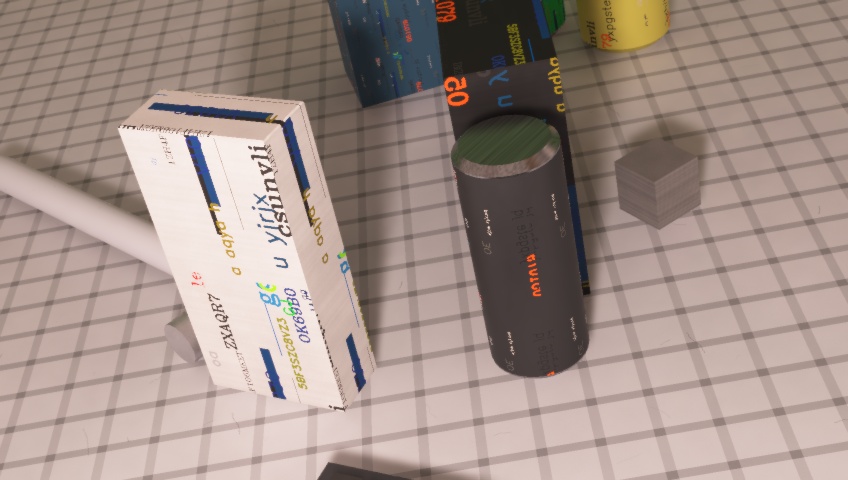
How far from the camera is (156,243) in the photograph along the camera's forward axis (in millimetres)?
800

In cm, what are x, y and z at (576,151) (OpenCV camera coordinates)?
(10.0, -5.8, 84.1)

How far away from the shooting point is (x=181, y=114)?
2.020ft

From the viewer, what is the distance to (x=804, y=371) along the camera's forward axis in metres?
0.638

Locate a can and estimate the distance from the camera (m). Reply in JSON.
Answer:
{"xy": [522, 244], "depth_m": 0.615}

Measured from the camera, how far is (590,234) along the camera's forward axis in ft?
2.507

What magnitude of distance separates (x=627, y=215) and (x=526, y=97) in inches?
6.21

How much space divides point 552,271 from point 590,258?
12.2 centimetres

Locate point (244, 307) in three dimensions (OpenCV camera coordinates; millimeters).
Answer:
(-93, 35, 660)

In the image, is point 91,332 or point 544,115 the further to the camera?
point 91,332

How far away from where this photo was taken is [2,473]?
0.688m

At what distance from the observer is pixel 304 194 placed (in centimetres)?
61.5

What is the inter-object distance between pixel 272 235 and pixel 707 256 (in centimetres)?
25.9

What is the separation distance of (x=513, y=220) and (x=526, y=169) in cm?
2.8

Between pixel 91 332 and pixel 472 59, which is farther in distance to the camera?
pixel 91 332

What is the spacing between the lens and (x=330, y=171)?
878mm

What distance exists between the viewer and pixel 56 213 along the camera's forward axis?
87.3 cm

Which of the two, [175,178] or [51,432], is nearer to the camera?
[175,178]
